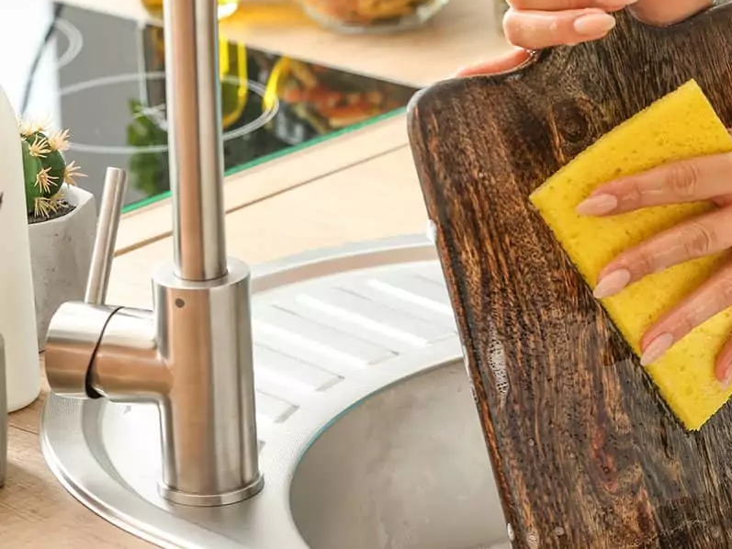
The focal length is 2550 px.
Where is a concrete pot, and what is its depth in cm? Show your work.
Position in the image: (62, 257)
Opposite edges: (37, 350), (81, 190)
Span in the image = sqrt((81 - 37)^2 + (350 - 190)^2) = 166 px
Actual span: about 9.0 cm
Depth = focal length * actual span / span in the image = 2550 * 9.0 / 166 = 138.3 cm
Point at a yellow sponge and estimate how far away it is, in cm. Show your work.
Position in the image: (669, 286)
Opposite edges: (616, 128), (716, 409)
Span in the image = sqrt((716 - 616)^2 + (409 - 128)^2) = 298 px
Actual span: about 15.2 cm
Depth = focal length * actual span / span in the image = 2550 * 15.2 / 298 = 130.1 cm
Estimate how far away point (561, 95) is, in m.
1.28
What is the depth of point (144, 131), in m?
1.82
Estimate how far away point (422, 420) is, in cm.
145.4
